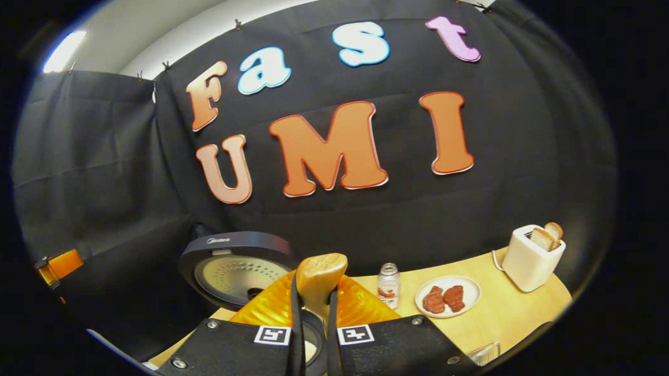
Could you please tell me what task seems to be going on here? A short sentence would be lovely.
The gripper seems to be doing a kitchen task at an open cooker.
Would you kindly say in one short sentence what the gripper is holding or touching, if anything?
The gripper appears to be holding a light brown, wooden-looking object with a rounded end.
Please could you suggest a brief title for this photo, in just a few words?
Gripper at a tabletop kitchen scene
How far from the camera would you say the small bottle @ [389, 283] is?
The small bottle @ [389, 283] sits about 45.3 cm away.
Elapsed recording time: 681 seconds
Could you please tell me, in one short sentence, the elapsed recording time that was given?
The elapsed recording time given was 681 seconds.
